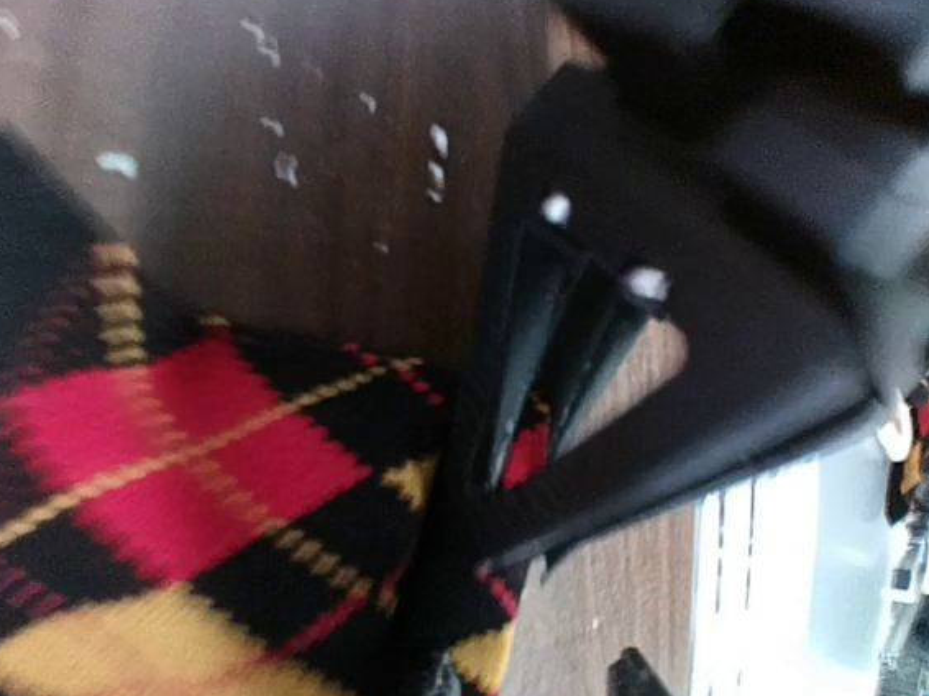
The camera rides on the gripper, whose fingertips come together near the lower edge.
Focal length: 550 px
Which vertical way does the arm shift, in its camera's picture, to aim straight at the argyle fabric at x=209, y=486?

Per the wrist feed, pointing the jaws at the argyle fabric needs a move up.

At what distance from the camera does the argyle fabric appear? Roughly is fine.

The argyle fabric is at a depth of 7 cm.

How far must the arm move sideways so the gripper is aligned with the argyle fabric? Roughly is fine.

Measured sideways from the fingers, the position of the argyle fabric is 5 cm to the left.

